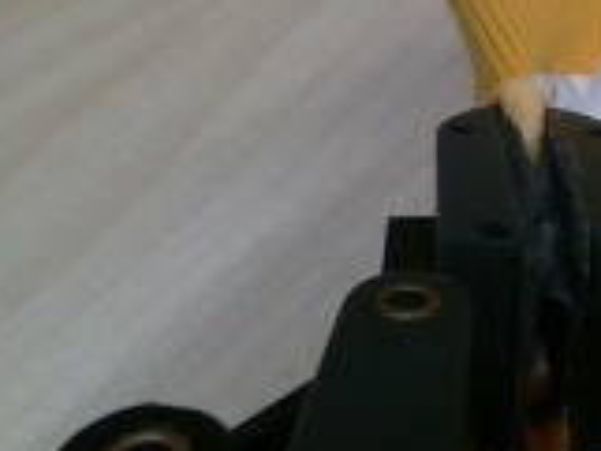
the spot at pixel (293, 109) camera distance (m): 0.17
the spot at pixel (587, 13) camera range (m): 0.11
distance from camera to the spot at pixel (524, 169) (m): 0.09
the spot at pixel (255, 184) depth from viewpoint (m): 0.16
the spot at pixel (237, 400) to the spot at pixel (214, 54) dist (m): 0.07
camera depth of the spot at pixel (117, 13) (m): 0.18
